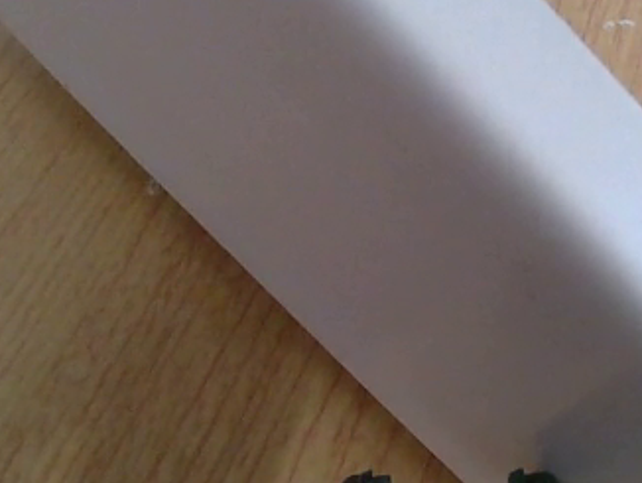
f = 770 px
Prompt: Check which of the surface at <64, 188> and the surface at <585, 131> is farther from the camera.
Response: The surface at <64, 188>.

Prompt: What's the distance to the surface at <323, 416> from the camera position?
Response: 0.129 meters.

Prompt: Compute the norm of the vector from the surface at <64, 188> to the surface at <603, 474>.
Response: 0.092 meters.

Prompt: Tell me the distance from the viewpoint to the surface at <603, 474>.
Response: 0.085 meters.

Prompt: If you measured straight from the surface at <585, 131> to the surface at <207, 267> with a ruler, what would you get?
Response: 0.078 meters.

